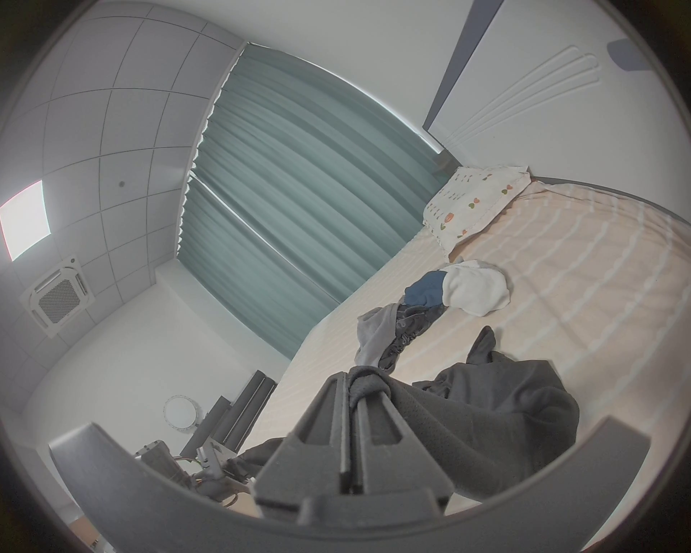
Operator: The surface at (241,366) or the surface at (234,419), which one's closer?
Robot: the surface at (234,419)
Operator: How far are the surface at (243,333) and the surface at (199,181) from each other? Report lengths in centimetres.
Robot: about 232 cm
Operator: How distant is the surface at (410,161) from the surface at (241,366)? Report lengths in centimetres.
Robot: about 347 cm
